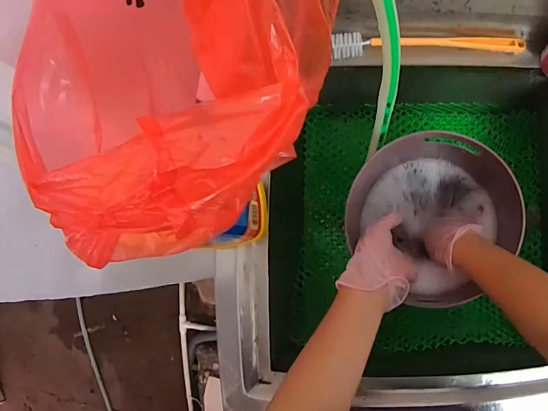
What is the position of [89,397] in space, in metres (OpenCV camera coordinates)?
(-0.838, 0.823, 1.510)

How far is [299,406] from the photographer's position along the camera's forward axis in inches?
13.79

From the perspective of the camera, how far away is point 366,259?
446mm

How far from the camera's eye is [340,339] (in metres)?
0.397

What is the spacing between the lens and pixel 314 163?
30.97 inches

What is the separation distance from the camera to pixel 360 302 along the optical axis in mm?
420

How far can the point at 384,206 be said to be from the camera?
1.991 ft

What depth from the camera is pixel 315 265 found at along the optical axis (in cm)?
76.9

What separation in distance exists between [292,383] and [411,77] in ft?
1.721

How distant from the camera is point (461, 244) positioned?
46.7cm

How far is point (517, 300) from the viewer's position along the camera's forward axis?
33.7cm

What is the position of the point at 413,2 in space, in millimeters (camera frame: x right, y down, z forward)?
(169, -260, 460)

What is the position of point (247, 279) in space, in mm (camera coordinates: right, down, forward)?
(-40, 103, 574)
